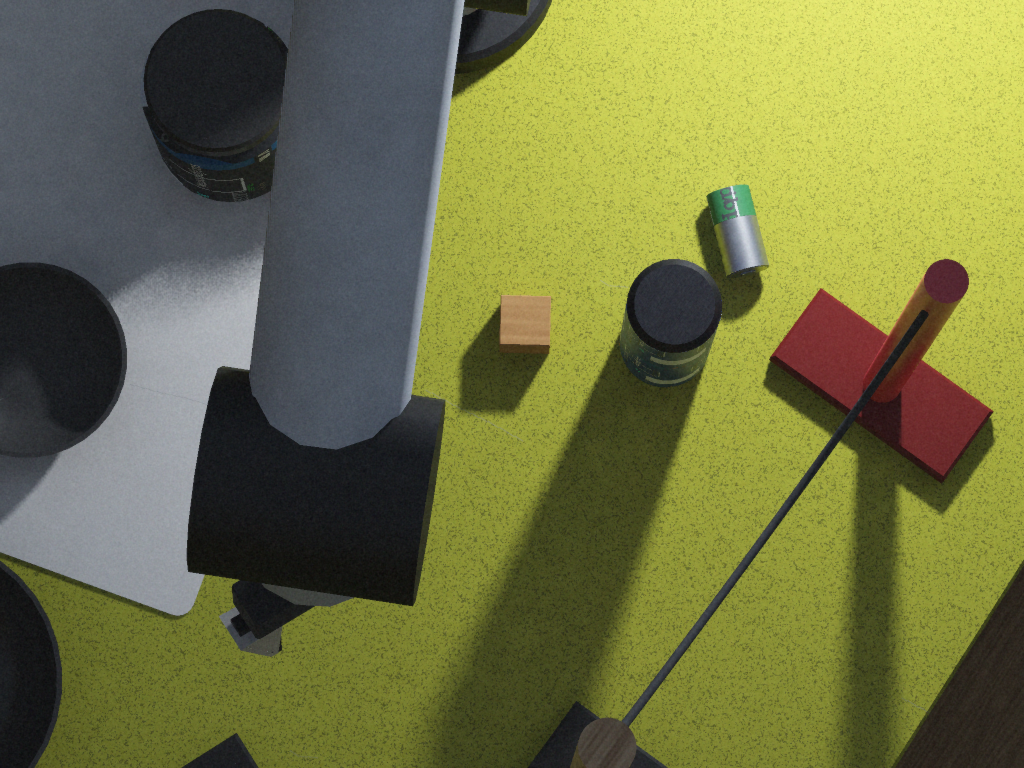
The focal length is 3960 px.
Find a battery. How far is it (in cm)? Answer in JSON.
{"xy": [737, 231], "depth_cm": 231.3}
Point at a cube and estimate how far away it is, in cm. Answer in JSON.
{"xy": [525, 324], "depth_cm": 230.1}
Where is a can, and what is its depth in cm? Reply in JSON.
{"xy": [670, 322], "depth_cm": 219.5}
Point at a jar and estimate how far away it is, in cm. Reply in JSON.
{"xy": [216, 102], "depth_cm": 221.6}
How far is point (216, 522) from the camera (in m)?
1.820
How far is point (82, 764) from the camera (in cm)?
229.0
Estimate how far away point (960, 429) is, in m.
2.307
